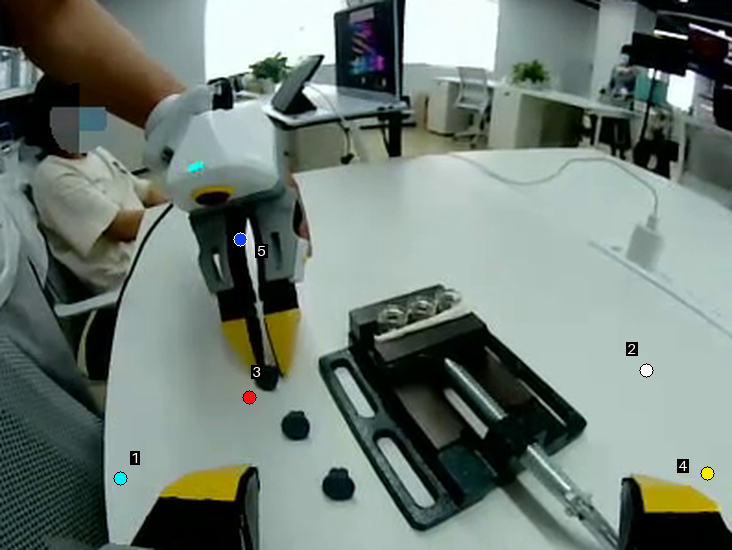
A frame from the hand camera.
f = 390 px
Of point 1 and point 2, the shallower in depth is point 1.
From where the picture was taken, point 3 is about 10 in away.
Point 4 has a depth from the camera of 7 in.
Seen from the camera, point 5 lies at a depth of 11 in.
